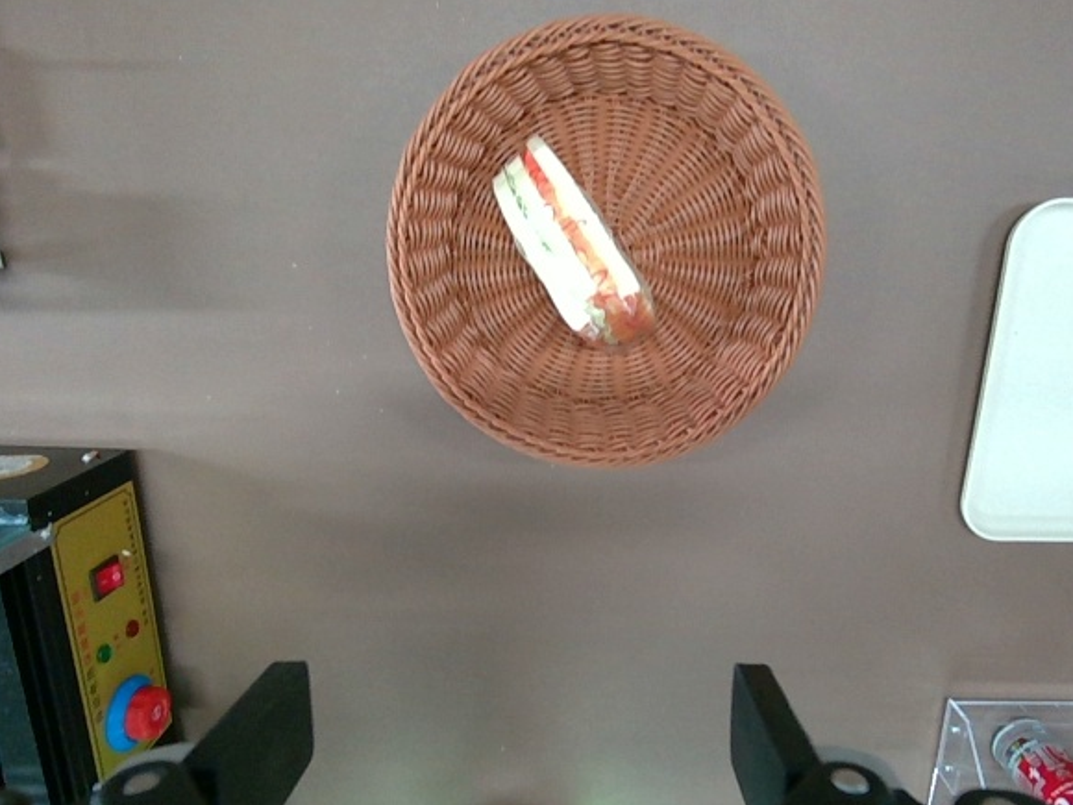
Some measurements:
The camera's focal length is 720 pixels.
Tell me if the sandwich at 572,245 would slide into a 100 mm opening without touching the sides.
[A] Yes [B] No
[A]
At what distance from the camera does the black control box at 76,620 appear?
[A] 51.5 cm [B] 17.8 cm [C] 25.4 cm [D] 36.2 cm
[A]
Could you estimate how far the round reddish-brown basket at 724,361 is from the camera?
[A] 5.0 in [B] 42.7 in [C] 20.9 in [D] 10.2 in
[C]
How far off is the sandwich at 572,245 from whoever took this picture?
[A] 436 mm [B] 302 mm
[A]
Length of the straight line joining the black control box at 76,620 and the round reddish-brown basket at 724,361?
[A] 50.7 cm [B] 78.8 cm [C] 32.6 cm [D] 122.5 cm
[A]
